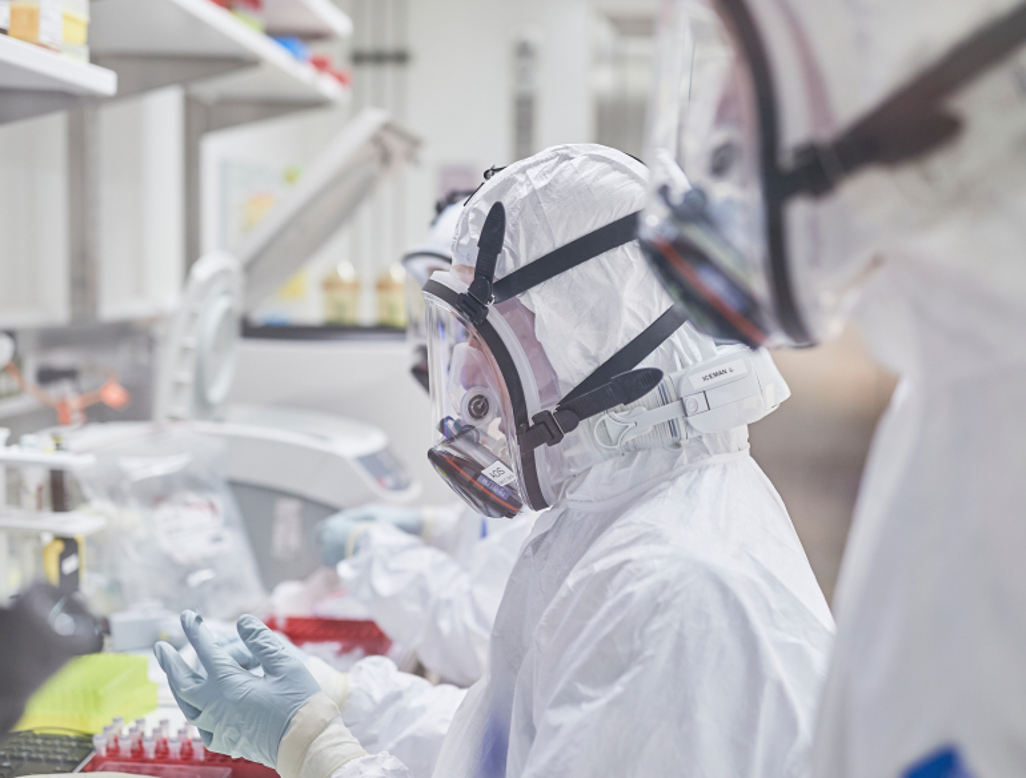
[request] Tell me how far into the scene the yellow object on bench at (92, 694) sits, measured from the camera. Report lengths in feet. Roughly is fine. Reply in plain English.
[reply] Around 4 ft.
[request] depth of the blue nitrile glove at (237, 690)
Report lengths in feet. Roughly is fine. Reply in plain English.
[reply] Roughly 3 ft from the viewpoint.
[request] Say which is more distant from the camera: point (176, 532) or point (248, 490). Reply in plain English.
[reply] I'd go with point (248, 490).
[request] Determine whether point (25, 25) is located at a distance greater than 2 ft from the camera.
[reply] Yes.
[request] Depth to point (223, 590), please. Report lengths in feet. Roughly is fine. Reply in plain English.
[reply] 5 ft or so.
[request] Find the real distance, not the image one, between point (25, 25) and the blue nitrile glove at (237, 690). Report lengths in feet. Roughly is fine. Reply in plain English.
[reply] Looks like 2 ft.
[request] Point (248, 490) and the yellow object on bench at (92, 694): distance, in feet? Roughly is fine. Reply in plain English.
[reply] approx 2 ft
